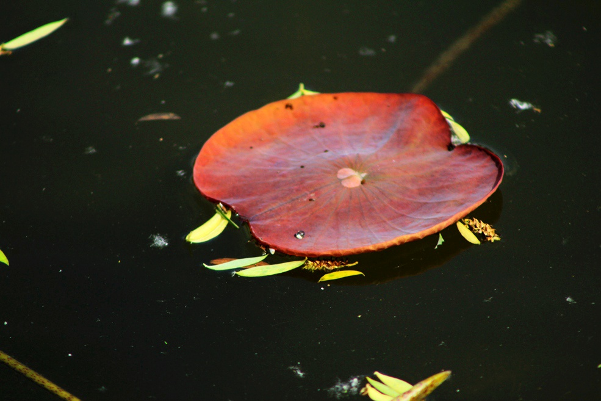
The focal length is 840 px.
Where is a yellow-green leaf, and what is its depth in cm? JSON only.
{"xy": [270, 269], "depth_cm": 43.8}
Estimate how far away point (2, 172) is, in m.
0.50
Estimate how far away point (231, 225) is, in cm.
45.9
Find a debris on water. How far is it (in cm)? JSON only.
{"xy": [160, 116], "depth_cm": 53.2}
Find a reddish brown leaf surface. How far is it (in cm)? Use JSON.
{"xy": [345, 173], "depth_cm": 46.2}
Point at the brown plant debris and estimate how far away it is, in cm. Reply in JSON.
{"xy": [327, 264], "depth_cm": 43.9}
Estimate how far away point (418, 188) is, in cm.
45.1
